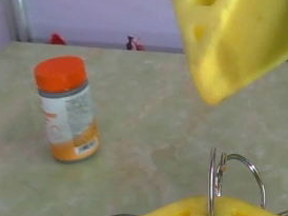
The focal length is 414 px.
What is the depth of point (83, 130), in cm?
44.7
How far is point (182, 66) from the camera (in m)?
0.680
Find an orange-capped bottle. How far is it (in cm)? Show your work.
Pixel: (66, 109)
Opposite edges: (56, 57), (77, 160)
Apparent size = sqrt((77 - 56)**2 + (160 - 57)**2) = 105 px
True size ~ 11.5 cm
Depth = focal length * true size / apparent size = 414 * 11.5 / 105 = 45.3 cm
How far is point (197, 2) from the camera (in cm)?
12.7
